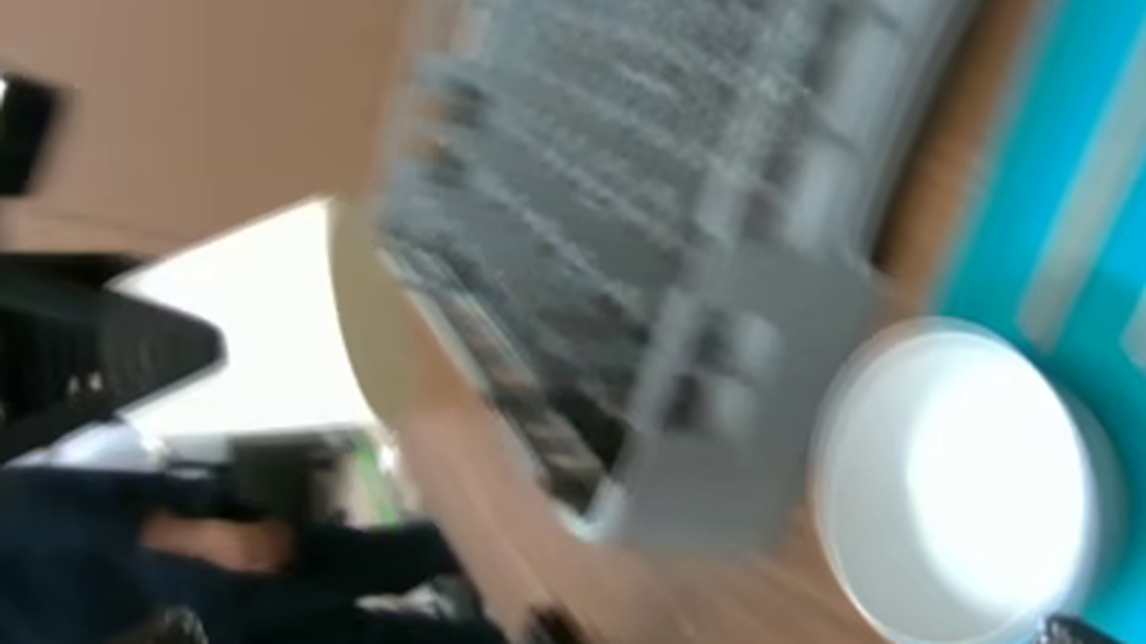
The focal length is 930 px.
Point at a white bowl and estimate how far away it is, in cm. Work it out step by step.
Pixel: (959, 454)
Edge pixels: (854, 603), (1050, 389)
Apparent span = sqrt((1050 - 854)**2 + (603 - 389)**2) = 290 px
Real span ~ 11.3 cm
Distance from the camera = focal length * real span / apparent span = 930 * 11.3 / 290 = 36.2 cm
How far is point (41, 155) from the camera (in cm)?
31.4
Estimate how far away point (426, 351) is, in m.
0.948
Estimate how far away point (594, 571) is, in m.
0.620
